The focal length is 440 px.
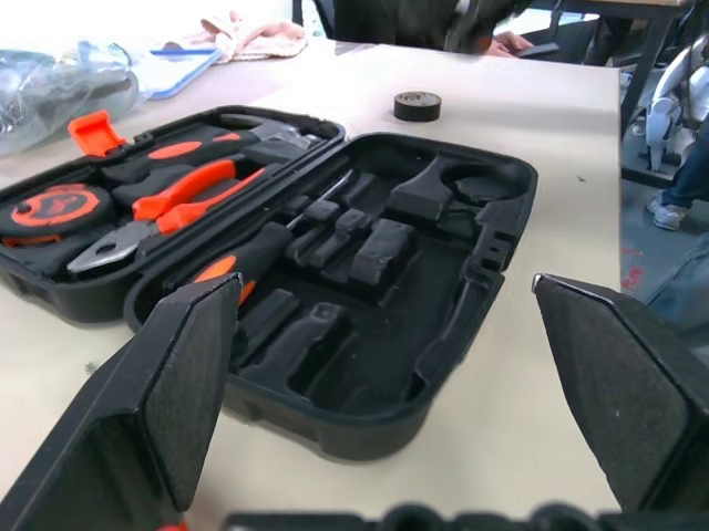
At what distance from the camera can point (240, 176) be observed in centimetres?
31.8

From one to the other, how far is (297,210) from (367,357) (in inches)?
4.29

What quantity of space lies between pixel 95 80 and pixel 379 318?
403 millimetres

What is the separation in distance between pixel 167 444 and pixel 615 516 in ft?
0.20

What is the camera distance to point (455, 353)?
0.16 metres

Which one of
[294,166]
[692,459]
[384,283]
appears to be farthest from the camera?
[294,166]

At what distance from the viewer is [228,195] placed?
0.27 m

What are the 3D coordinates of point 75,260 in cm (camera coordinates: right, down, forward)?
(-14.1, -0.4, 22.0)

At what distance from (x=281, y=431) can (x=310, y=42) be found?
74.9 cm

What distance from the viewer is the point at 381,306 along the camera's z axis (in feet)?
0.72

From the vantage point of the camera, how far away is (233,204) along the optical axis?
0.25 metres

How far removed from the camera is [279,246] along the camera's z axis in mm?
232

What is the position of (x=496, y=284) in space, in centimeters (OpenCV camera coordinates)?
(6.2, 0.7, 19.0)

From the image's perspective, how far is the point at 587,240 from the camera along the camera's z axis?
10.60 inches

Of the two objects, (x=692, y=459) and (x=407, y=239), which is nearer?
(x=692, y=459)

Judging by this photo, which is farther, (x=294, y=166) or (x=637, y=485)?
(x=294, y=166)

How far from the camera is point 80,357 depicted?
0.21 metres

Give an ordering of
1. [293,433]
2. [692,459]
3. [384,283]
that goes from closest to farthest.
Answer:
[692,459], [293,433], [384,283]

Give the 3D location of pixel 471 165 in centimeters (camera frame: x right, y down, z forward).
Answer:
(8.2, -7.2, 30.3)

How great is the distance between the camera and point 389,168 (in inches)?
12.99

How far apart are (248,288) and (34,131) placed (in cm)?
33.6

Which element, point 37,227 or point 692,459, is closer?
point 692,459

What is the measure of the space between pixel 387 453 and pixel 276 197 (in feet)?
0.53
